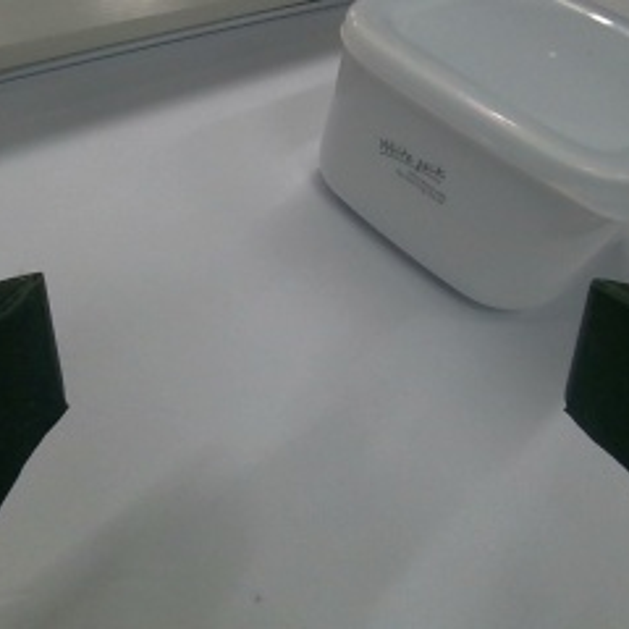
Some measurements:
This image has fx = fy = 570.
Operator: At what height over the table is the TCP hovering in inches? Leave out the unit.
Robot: 2.1
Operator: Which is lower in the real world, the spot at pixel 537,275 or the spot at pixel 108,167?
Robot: spot at pixel 108,167
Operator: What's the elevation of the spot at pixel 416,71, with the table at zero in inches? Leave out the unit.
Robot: 2.5
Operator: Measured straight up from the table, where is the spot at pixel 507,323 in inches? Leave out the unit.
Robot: 0.0
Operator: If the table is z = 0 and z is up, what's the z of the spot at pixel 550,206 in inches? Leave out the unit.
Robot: 1.9
